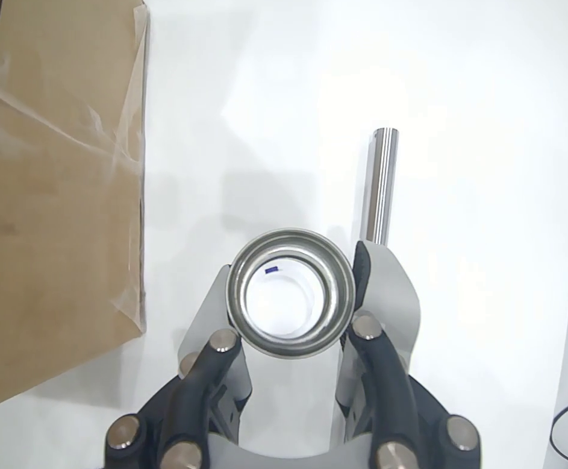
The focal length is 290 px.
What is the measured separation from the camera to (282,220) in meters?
0.20

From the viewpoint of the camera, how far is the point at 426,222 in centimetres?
18.8

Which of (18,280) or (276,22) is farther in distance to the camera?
(276,22)

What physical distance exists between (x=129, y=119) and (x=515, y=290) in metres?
0.28

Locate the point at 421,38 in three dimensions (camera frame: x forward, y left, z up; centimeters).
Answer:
(19.3, -9.1, 13.2)

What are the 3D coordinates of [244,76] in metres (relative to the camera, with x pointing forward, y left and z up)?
(0.207, 0.029, 0.108)

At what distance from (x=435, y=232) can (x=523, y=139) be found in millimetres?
88

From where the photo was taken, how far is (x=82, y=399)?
21.3cm

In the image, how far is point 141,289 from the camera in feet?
0.69

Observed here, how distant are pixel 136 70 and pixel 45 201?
0.11 meters

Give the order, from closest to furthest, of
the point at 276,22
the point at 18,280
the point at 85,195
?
the point at 18,280 → the point at 85,195 → the point at 276,22

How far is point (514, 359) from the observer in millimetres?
176

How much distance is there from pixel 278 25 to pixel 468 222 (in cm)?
18.8

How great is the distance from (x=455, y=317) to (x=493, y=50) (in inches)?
7.24

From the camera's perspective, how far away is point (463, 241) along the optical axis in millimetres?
184

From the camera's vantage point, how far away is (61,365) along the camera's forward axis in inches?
5.46

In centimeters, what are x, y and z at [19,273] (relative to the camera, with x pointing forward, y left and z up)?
(12.1, 11.1, -1.7)

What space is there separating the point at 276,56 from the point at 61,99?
0.13 m

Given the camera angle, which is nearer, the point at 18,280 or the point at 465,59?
the point at 18,280

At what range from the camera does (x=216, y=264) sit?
205 mm

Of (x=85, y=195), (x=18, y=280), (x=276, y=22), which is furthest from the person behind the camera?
(x=276, y=22)

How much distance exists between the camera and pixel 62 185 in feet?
0.47

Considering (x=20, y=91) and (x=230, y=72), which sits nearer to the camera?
(x=20, y=91)
